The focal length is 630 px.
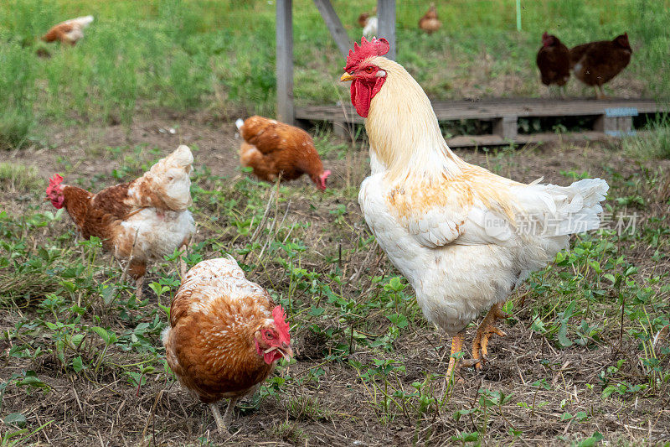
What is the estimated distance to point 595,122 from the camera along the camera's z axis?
27.1ft

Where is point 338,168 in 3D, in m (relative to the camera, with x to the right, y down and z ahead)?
(0.04, -0.61, 6.91)

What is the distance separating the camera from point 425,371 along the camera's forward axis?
3.45m

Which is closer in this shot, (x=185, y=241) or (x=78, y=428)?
(x=78, y=428)

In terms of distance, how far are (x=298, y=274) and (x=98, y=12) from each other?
12.1 m

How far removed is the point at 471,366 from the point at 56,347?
2.26 metres

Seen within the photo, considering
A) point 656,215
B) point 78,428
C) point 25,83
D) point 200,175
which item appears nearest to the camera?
point 78,428

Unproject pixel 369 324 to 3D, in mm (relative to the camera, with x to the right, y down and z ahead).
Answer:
(217, 633, 3912)

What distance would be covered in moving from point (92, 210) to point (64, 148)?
10.7 feet

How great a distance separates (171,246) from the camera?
14.9 feet

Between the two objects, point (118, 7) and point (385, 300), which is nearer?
point (385, 300)

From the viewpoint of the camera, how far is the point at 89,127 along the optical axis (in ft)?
25.8

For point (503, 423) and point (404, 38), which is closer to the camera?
point (503, 423)

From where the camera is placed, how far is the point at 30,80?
8.37m

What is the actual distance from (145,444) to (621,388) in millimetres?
2229

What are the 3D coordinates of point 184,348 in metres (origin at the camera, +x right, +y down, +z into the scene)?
(-0.69, 0.57, 2.86)

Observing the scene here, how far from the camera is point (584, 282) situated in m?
4.19

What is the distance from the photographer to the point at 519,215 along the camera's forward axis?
3066 mm

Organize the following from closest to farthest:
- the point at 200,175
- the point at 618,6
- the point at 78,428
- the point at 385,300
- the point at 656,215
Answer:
the point at 78,428
the point at 385,300
the point at 656,215
the point at 200,175
the point at 618,6

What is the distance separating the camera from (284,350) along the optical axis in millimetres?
2654

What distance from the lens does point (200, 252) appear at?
15.6 feet

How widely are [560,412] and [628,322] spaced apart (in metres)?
1.10

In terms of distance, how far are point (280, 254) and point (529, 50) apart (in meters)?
8.91
